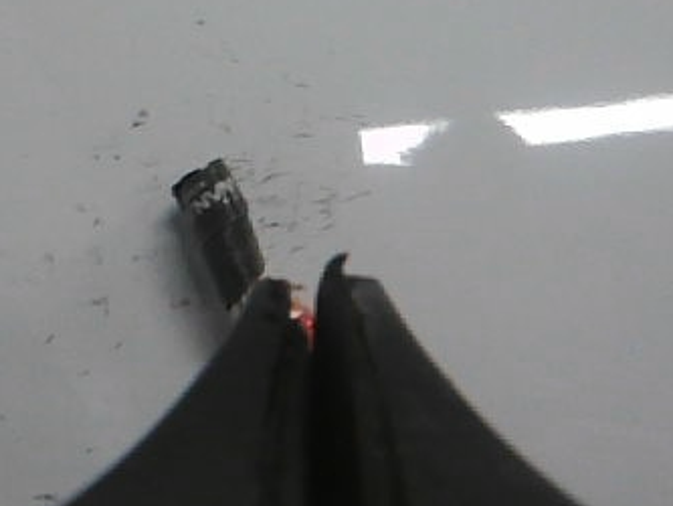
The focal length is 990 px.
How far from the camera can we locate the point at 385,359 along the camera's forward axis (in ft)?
0.333

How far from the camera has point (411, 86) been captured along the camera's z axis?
35.5 cm

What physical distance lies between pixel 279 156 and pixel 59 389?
111 millimetres

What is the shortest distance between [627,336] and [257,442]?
11.65 inches

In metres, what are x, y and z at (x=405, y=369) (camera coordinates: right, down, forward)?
(0.007, 0.011, 0.099)

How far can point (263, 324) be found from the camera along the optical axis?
114 mm

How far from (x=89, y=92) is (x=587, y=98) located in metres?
0.180

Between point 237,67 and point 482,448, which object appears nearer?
point 482,448

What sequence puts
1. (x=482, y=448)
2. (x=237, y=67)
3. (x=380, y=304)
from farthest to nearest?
(x=237, y=67) > (x=380, y=304) > (x=482, y=448)

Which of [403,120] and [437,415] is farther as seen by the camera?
[403,120]

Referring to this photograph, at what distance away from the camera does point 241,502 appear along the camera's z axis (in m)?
0.074

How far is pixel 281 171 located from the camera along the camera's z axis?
0.355m

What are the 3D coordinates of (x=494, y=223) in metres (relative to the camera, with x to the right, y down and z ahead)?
(0.056, -0.011, 0.358)

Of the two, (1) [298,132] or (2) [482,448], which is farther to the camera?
(1) [298,132]

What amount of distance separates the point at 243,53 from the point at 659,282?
0.170 meters

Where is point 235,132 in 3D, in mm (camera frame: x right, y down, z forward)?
(-36, -43, 354)

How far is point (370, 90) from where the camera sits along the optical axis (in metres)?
0.355

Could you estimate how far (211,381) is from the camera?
9.8 cm

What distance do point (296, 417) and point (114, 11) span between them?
0.280m

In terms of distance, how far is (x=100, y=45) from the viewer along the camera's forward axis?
352 millimetres

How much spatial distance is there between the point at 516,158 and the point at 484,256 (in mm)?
37

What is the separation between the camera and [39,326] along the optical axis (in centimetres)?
35.4

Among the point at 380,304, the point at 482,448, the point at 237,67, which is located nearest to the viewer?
the point at 482,448
